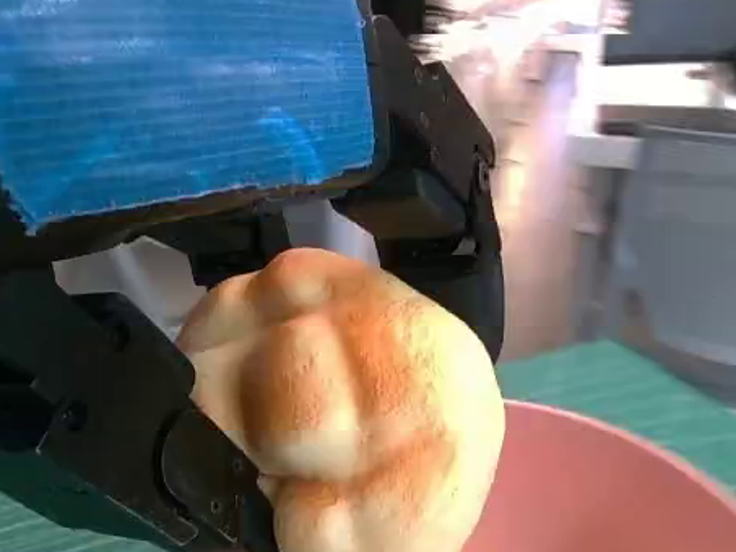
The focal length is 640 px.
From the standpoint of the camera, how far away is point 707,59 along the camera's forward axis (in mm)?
1104

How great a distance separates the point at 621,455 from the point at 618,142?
31.36 inches

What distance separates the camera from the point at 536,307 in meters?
1.906

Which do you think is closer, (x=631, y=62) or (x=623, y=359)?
(x=623, y=359)

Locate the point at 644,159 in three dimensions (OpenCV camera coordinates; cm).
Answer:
(38.5, -16.2, 88.4)

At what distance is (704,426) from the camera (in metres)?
0.423

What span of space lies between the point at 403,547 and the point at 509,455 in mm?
205

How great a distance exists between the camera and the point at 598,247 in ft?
3.426

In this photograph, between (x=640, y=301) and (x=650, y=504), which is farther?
(x=640, y=301)

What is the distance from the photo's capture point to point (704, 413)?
43.7 cm

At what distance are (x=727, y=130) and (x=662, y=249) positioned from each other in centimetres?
18.4

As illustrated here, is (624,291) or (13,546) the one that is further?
(624,291)

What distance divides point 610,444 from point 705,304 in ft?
2.593

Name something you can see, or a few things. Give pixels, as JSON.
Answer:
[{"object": "roll", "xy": [343, 429]}]

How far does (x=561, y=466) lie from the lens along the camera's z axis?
0.939ft

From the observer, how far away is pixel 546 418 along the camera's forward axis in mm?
289

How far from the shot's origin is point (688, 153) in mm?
863

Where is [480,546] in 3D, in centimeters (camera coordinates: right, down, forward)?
(5.2, 12.6, 29.4)
